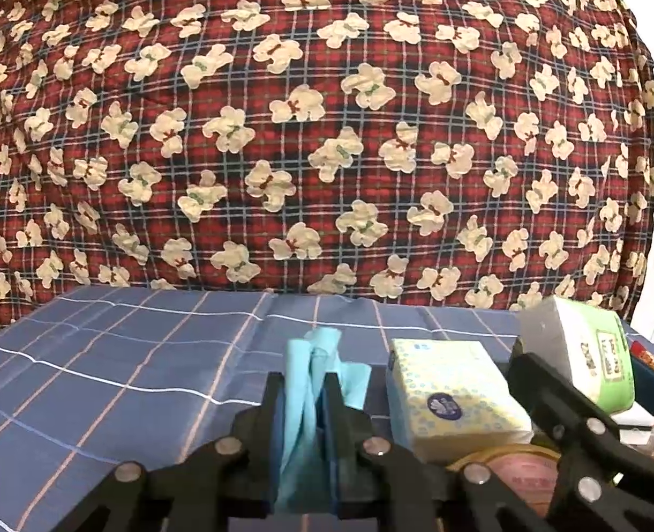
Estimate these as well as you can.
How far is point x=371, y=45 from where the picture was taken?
15.9 inches
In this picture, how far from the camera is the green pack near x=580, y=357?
3.4 inches
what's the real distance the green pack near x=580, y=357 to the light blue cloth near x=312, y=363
3.9 inches
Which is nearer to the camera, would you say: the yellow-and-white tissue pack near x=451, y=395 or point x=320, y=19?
The yellow-and-white tissue pack near x=451, y=395
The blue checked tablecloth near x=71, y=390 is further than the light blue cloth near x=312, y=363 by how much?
4.5 inches
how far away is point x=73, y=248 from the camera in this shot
19.3 inches
